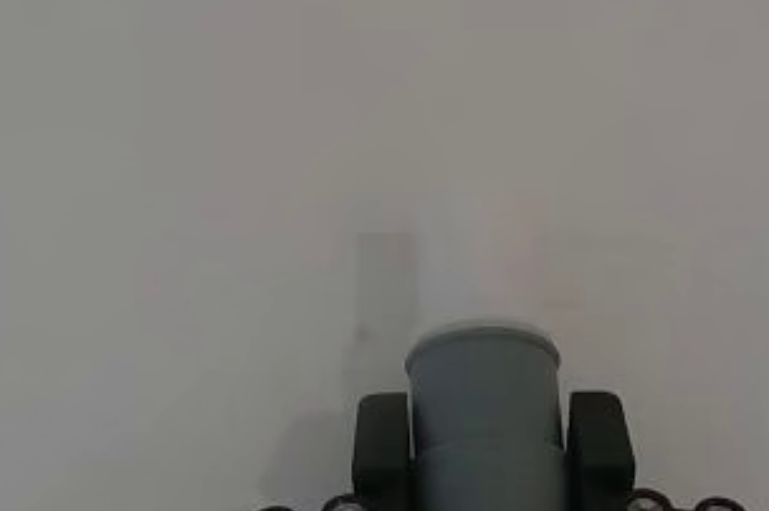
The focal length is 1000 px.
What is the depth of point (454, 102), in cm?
21.0
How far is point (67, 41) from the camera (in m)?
0.21
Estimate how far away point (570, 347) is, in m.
0.19
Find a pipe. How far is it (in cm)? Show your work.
Pixel: (484, 416)
Opposite edges: (418, 487), (565, 476)
Size in pixels = sqrt((565 - 418)^2 + (487 - 476)^2) = 147 px
Actual size: about 2.3 cm
Depth = focal length * actual size / size in pixels = 1000 * 2.3 / 147 = 15.6 cm
